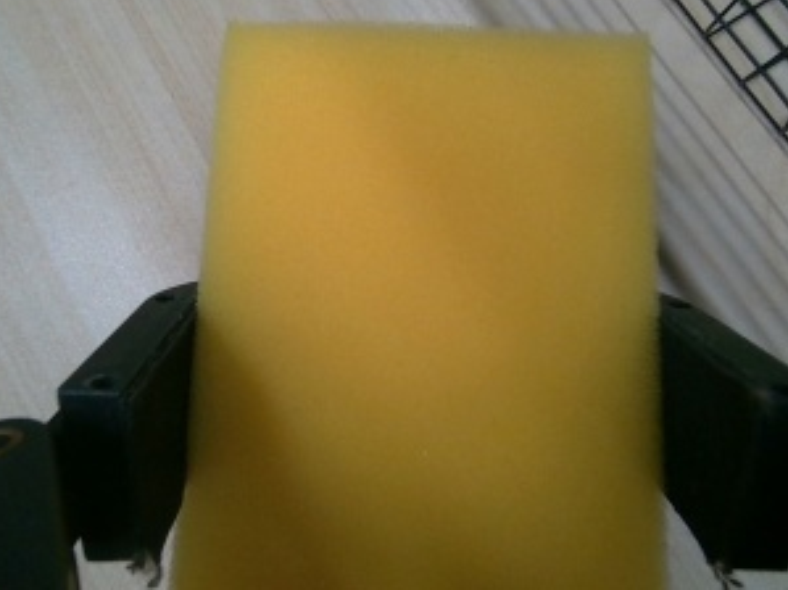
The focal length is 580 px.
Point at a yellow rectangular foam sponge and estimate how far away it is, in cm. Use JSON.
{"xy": [422, 433], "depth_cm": 7.1}
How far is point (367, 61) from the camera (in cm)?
7.7
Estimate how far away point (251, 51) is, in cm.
7.8
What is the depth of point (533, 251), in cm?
7.4
